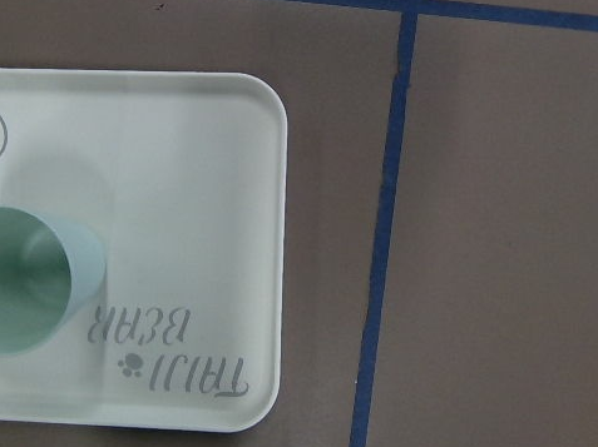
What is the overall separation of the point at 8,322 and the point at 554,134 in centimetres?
34.8

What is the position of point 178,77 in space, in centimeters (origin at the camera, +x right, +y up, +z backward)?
(-7.6, 9.3, -36.1)

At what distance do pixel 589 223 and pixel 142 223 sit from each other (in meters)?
0.281

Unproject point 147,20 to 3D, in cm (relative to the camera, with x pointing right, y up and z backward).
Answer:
(-9.8, 13.1, -36.4)

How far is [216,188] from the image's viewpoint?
1.202ft

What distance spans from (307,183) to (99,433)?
0.209m

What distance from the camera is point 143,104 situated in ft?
1.194

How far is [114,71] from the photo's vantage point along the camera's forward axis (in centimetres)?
36.1

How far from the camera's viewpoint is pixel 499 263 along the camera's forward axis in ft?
1.225

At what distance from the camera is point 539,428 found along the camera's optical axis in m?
0.376

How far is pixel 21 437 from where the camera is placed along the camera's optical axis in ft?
1.209

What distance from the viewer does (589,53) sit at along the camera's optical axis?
1.219 feet

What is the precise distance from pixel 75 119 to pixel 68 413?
0.619ft

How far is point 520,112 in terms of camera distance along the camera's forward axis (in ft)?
1.219

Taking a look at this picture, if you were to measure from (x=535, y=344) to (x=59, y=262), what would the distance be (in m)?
0.306

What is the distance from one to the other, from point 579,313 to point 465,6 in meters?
0.205

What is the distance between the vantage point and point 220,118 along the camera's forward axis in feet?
1.197

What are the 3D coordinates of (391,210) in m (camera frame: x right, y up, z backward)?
(0.058, 0.008, -0.371)
